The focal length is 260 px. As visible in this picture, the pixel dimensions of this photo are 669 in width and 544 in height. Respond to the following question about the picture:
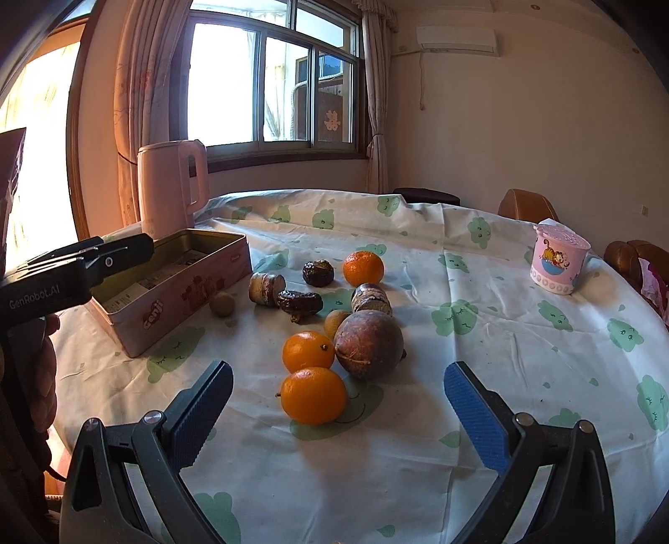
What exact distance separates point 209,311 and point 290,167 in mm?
1608

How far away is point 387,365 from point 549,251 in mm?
311

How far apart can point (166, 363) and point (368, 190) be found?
2.452 m

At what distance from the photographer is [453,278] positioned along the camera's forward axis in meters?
0.302

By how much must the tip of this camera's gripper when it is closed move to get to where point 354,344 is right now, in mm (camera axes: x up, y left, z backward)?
(2, -10, -27)

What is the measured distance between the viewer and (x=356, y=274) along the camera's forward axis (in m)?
0.277

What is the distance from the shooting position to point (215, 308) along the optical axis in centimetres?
22.9

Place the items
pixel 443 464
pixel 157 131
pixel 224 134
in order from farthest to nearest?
pixel 224 134 → pixel 157 131 → pixel 443 464

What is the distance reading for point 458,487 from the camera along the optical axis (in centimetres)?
9.6

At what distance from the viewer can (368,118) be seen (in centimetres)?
202.1

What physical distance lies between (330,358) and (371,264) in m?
0.143

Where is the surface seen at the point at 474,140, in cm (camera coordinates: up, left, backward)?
(136.3, -126.5, -183.0)

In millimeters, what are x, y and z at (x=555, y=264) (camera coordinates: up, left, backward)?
(34, -311, -267)

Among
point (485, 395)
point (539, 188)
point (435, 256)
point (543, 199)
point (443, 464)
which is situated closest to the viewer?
point (485, 395)

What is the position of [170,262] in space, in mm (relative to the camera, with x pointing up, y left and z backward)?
(41, 266, -345)

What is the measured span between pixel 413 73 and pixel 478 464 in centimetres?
291.0

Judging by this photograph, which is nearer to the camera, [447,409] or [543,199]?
[447,409]

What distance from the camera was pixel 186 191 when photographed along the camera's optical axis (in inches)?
18.56

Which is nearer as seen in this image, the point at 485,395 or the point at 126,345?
the point at 485,395

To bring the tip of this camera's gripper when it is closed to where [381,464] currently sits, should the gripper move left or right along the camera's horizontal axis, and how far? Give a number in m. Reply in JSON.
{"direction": "right", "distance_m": 0.023}

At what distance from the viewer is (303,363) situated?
0.155 meters

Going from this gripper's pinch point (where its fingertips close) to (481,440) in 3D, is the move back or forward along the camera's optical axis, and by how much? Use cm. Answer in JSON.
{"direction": "back", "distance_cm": 6.3}

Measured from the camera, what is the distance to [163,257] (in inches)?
13.00

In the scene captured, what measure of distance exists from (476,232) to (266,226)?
0.382 meters

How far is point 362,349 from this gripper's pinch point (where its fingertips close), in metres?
0.029

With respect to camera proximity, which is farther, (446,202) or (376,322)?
(446,202)

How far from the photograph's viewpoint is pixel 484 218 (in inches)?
15.79
